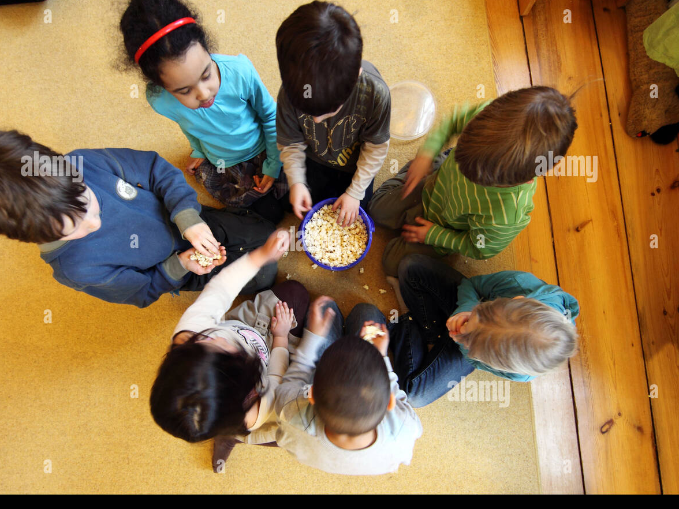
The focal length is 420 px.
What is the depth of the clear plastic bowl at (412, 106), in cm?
161.0
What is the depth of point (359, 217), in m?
1.38
